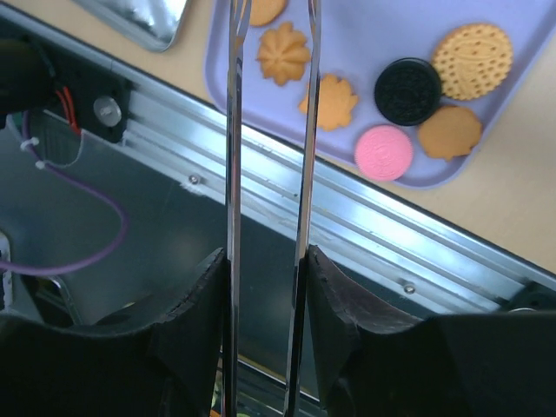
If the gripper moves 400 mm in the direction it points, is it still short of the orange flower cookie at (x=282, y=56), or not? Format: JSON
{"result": false}

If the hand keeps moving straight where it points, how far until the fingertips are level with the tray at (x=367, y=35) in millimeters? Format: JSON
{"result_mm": 170}

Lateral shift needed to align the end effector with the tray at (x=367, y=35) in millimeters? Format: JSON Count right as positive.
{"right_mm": 69}

